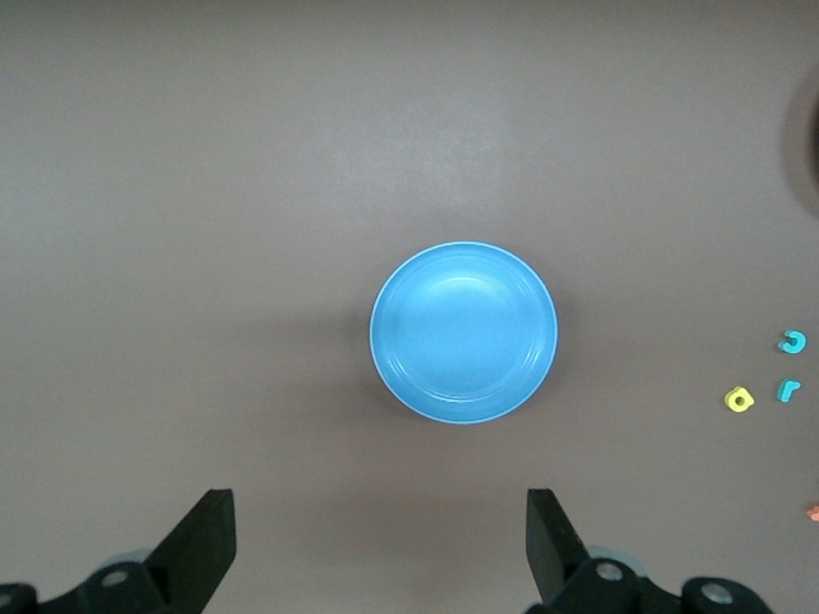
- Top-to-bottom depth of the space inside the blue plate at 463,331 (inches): 0.8
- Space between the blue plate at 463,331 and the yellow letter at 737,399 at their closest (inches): 8.2
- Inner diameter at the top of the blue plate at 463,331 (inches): 7.3
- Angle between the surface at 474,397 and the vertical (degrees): 58
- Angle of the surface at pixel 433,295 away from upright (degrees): 89
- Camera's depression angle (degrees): 81
